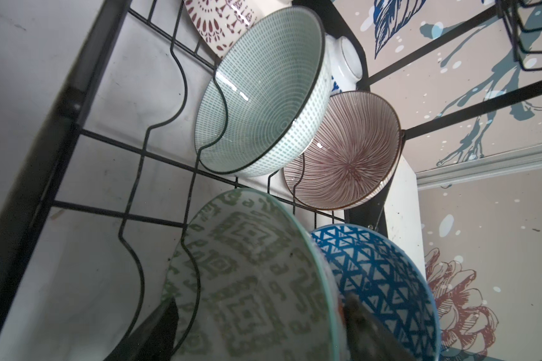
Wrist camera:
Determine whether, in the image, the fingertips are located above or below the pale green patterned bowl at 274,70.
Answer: Below.
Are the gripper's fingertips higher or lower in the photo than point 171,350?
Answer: Higher.
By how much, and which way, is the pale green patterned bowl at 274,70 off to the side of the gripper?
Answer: Right 1.2 centimeters.
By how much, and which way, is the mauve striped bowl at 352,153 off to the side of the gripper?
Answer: Right 10.5 centimeters.
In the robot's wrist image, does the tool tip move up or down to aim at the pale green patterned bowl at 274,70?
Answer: Up.
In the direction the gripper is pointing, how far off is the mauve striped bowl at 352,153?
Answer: 16.7 centimeters.
